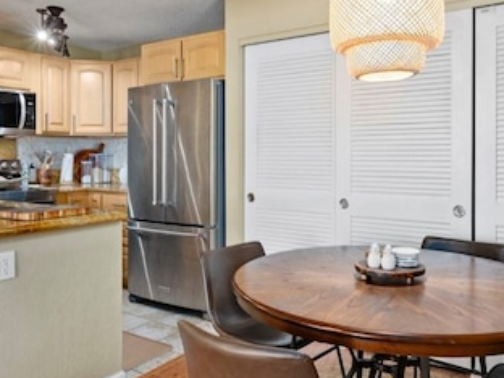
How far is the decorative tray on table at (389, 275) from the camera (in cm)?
164.0
